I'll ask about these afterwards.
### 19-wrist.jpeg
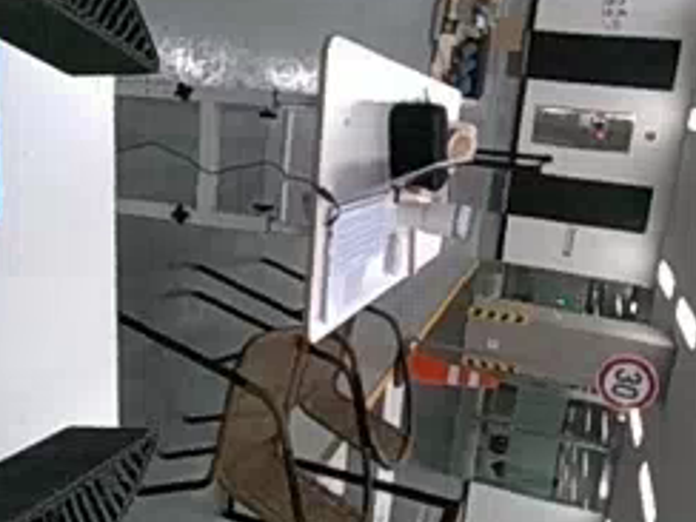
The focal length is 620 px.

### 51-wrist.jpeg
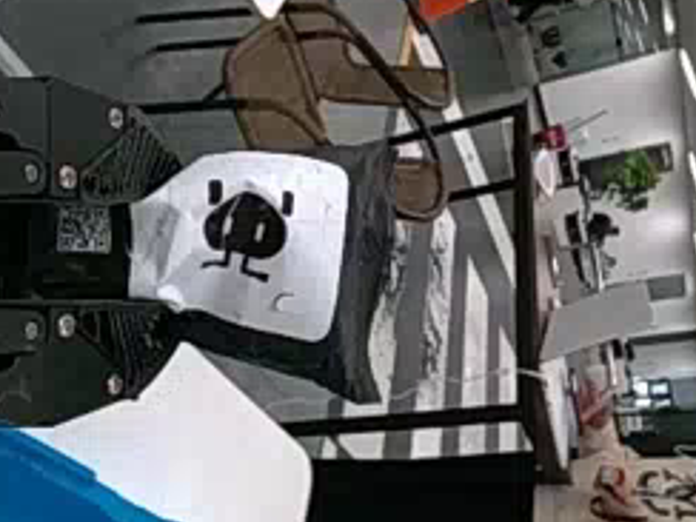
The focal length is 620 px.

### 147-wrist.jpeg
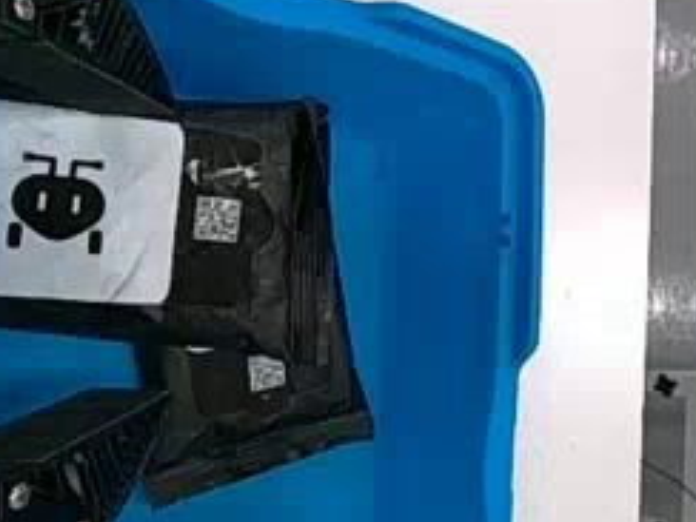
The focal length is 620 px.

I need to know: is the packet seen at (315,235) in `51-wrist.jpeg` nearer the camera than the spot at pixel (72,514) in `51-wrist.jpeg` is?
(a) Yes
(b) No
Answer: (a) Yes
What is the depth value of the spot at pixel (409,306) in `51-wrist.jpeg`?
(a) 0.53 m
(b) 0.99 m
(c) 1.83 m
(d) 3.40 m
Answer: (d) 3.40 m
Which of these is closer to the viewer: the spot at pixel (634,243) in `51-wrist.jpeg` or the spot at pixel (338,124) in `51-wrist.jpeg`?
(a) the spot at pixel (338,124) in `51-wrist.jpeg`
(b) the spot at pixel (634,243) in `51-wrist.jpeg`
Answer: (a) the spot at pixel (338,124) in `51-wrist.jpeg`
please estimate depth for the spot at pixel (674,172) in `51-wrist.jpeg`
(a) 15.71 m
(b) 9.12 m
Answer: (b) 9.12 m
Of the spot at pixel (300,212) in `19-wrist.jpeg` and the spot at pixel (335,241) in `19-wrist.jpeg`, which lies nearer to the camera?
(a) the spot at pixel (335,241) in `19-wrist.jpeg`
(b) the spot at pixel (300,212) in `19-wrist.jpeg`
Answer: (a) the spot at pixel (335,241) in `19-wrist.jpeg`
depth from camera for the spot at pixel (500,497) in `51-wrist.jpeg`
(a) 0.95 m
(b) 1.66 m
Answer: (b) 1.66 m
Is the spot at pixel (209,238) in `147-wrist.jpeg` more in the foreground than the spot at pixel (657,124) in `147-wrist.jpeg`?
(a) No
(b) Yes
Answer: (b) Yes
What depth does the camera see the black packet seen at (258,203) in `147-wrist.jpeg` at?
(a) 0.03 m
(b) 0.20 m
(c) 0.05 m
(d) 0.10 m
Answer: (b) 0.20 m
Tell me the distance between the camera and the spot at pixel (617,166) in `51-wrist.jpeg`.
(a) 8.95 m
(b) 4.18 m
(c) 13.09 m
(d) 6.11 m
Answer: (a) 8.95 m
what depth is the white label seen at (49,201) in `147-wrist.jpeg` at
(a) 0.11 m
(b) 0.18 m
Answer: (b) 0.18 m
